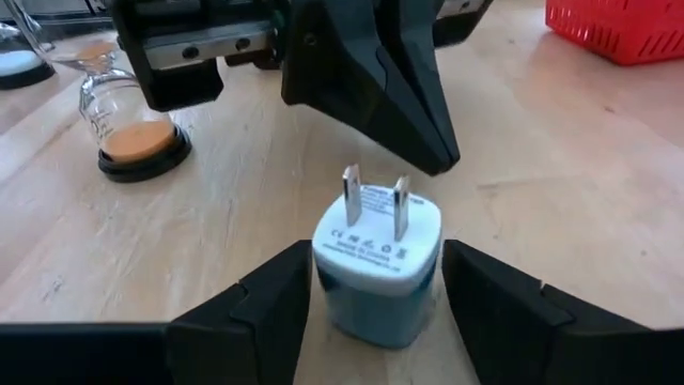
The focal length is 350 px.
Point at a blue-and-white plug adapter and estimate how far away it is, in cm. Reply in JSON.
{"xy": [375, 262], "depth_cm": 7.9}
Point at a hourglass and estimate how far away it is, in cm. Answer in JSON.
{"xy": [128, 127], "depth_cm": 17.2}
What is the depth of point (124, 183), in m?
0.174
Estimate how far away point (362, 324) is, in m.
0.092
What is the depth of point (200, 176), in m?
0.172
